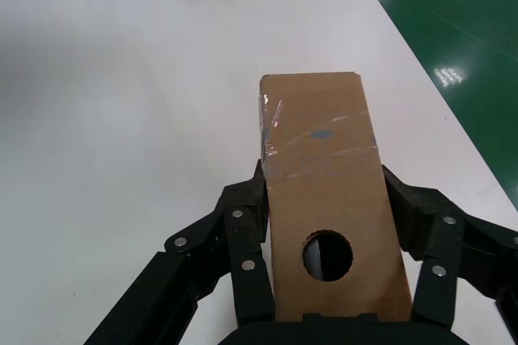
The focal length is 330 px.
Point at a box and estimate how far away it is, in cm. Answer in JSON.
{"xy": [316, 118], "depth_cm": 15.0}
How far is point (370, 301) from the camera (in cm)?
11.9
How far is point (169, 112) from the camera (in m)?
0.385
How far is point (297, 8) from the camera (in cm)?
49.7
